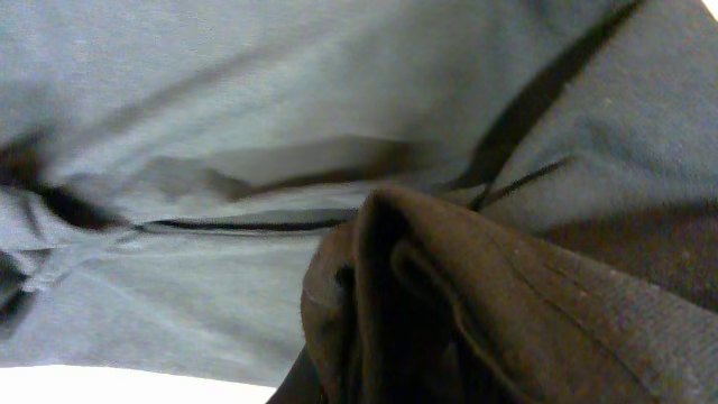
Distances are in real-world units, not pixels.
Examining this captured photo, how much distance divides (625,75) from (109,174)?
0.248 metres

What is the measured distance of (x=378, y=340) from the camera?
74mm

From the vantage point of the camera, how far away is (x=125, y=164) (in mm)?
194

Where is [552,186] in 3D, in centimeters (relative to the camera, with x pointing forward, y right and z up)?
(15.1, 8.2, 0.6)

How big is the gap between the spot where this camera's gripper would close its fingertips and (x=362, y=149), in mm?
96

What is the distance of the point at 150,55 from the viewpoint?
17.2 cm

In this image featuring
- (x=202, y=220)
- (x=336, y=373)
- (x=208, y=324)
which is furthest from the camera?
(x=208, y=324)

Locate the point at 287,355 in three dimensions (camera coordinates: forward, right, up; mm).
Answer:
(222, -42, -94)

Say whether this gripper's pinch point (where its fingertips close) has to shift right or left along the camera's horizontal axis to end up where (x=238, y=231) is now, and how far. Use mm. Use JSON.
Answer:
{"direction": "left", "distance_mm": 63}

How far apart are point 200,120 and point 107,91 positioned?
0.167 feet

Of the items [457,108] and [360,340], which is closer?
[360,340]

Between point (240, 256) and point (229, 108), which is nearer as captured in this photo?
point (229, 108)

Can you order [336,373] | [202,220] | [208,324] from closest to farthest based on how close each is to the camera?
[336,373] → [202,220] → [208,324]

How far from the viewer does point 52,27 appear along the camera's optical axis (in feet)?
0.573

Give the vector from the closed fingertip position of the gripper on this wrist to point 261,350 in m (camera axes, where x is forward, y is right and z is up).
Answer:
(0.129, -0.058, -0.058)

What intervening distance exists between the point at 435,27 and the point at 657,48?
0.271 ft

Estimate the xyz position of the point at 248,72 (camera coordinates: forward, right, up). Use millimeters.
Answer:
(167, -49, 59)

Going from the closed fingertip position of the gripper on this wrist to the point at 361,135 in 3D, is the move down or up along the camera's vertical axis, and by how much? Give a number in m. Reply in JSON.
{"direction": "up", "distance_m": 0.065}

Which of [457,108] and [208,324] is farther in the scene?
[208,324]

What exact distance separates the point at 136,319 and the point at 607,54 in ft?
0.944

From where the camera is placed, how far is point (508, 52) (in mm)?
148

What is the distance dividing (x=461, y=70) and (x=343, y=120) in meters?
0.055

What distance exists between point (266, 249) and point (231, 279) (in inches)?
1.24

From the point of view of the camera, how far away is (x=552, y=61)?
14.7 cm

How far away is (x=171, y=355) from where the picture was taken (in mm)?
238

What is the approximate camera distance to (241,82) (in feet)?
0.555

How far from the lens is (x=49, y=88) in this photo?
186mm
